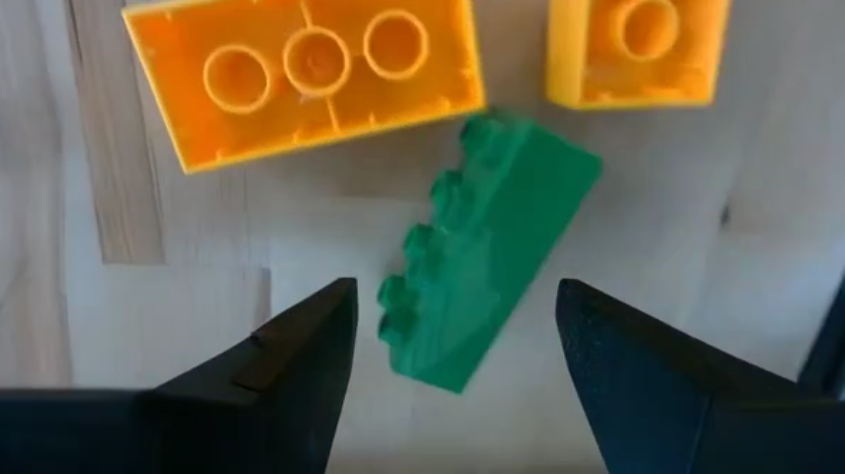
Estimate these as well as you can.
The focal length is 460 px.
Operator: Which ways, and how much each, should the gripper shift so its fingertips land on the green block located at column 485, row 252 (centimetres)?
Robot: Right by 0.4 cm; up by 1.4 cm; back by 0.2 cm.
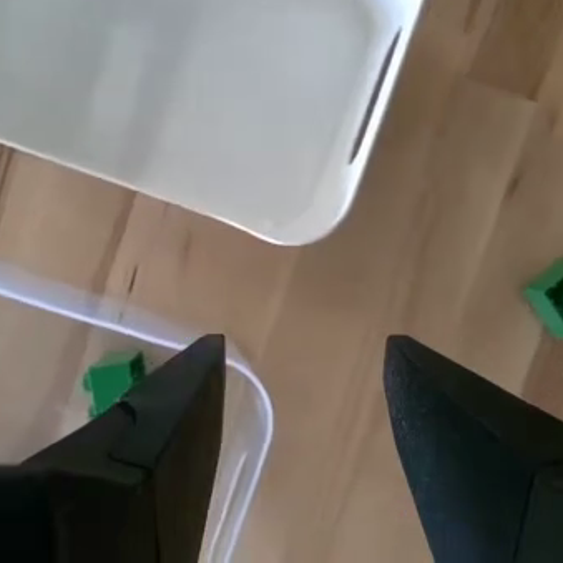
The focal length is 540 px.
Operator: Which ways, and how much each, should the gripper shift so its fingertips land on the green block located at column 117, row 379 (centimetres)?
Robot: Left by 7.8 cm; down by 7.6 cm; forward by 11.7 cm.
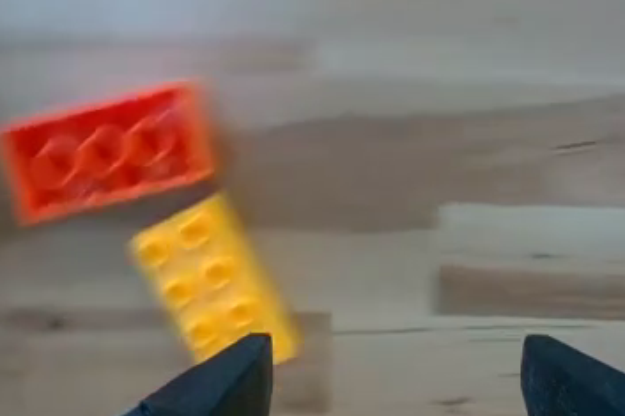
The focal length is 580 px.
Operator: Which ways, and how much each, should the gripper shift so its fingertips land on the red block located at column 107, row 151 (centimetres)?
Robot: Left by 9.3 cm; up by 2.6 cm; forward by 9.5 cm.
